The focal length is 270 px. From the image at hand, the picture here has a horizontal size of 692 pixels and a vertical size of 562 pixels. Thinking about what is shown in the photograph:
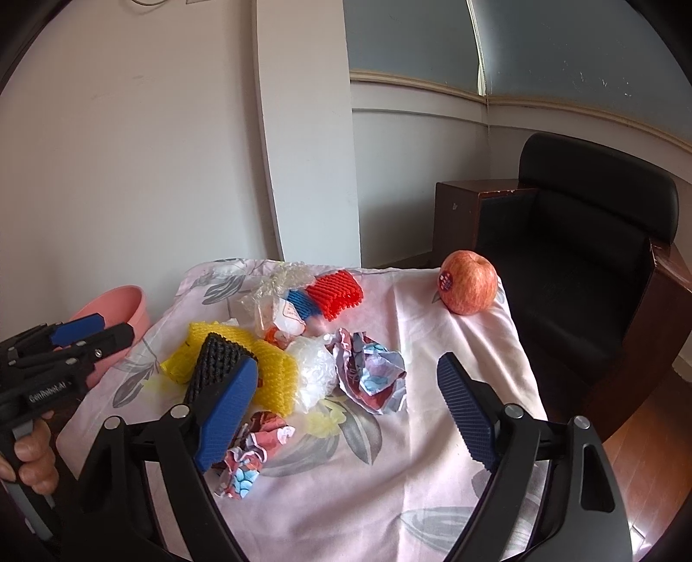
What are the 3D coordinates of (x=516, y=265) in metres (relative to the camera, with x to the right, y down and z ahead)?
(0.537, -0.064, 0.729)

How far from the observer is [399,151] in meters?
1.084

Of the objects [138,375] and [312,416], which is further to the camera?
[138,375]

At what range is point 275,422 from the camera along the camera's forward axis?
0.622ft

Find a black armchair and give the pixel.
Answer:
(575, 260)

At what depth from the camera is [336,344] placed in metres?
0.243

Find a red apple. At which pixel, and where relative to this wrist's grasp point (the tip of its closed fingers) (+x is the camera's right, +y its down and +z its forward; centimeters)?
(469,283), offset (14.4, -3.8, 16.4)

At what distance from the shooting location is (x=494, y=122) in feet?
3.692

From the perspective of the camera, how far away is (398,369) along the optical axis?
238 mm

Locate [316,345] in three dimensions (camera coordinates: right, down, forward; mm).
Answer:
(-27, 52, 224)

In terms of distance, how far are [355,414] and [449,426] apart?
0.085 metres

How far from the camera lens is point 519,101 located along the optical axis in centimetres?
91.4

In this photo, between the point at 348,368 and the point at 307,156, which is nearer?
the point at 348,368

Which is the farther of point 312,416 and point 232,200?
point 232,200

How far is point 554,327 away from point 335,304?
576 millimetres

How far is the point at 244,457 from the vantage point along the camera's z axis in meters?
0.146

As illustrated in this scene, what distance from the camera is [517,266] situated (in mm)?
724

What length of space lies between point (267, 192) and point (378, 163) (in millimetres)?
525

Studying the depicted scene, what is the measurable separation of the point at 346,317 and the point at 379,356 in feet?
0.304
